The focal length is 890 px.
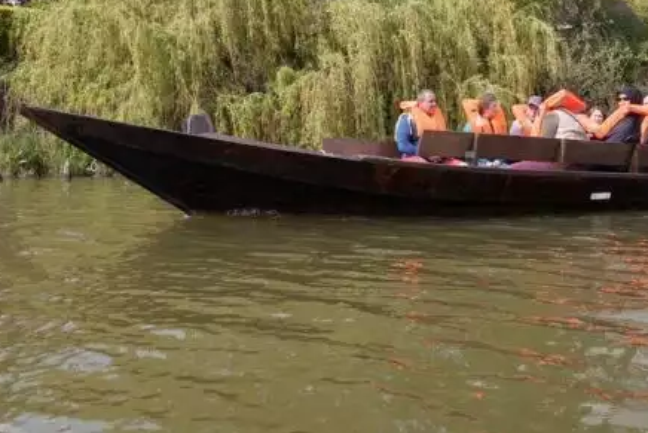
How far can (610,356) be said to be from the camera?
12.7ft

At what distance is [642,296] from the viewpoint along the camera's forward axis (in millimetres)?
5099

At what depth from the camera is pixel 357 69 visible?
13.0 meters

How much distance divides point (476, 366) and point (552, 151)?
6128 mm

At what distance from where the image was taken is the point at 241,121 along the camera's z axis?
13343mm

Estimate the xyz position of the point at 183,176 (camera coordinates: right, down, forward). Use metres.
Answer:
(-1.31, -0.38, 8.34)

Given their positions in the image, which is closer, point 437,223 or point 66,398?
point 66,398

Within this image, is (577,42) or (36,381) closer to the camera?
(36,381)

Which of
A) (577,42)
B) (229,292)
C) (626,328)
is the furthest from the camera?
(577,42)

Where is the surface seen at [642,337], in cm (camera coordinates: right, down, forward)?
(149, 56, 417)

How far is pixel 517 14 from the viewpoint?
14090mm

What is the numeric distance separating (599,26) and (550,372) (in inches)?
658

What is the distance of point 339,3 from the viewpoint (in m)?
13.3

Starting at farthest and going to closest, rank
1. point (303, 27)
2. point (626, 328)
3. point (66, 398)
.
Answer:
point (303, 27), point (626, 328), point (66, 398)

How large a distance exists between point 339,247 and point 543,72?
841 centimetres

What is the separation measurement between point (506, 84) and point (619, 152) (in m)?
4.27

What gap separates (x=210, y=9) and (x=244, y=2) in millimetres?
528

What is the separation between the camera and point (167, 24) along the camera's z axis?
44.5 feet

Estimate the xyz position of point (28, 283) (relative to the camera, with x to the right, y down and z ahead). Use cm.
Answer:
(-179, 40, 552)

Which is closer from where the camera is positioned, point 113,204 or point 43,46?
point 113,204

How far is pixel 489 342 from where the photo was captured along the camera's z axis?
407 cm

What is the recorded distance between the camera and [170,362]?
12.4ft

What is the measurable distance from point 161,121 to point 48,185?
1906 mm
